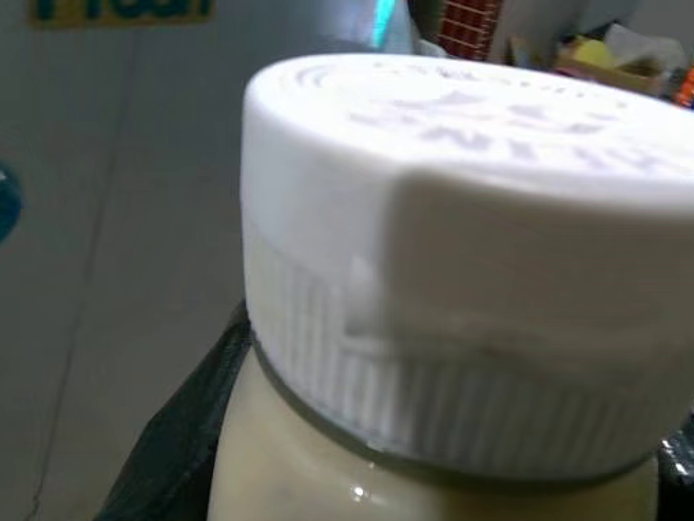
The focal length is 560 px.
Operator: Say whether point 21,178 sits closer to the lens than the white ribbed cap at 511,208 does.
Robot: No.
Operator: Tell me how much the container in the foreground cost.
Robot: I can't tell its price from the photo.
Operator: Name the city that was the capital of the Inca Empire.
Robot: Cusco was the capital of the Inca Empire.
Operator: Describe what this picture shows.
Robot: A close-up of a container with a white ribbed cap and a pale cream-coloured body stands out against a grey surface, with dark material beside it and some blurry items in the background.
Operator: Is point 366,36 more in the foreground than point 201,13?
Robot: No.
